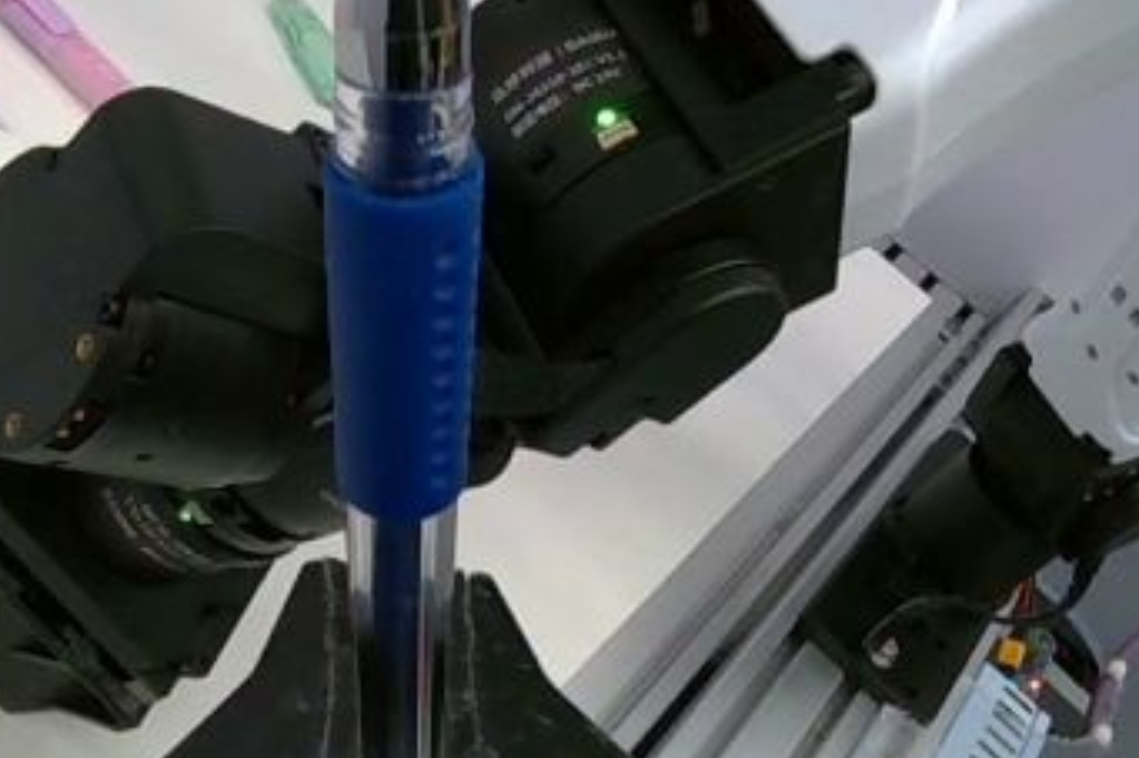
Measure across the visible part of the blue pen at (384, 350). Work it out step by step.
Actual span ≈ 1.0 cm
Edge pixels: (332, 350), (472, 350)
Apparent span = 472 - 332 = 140 px
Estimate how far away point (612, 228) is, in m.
0.231
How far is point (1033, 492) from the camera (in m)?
0.547
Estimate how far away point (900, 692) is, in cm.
56.1
